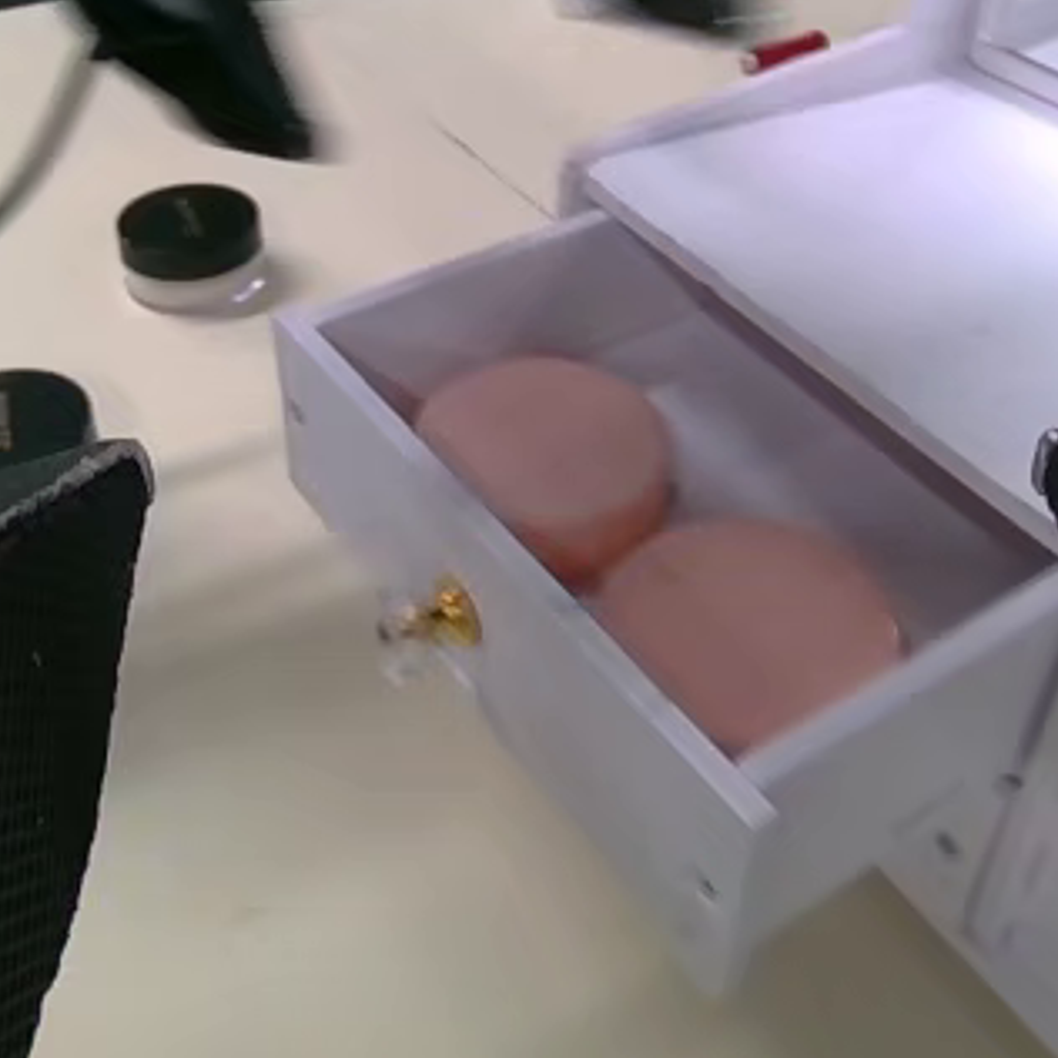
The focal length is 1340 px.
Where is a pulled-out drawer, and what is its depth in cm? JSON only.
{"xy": [724, 842], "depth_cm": 18.9}
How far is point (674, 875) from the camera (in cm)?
20.5
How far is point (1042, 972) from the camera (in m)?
0.269
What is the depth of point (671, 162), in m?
0.324
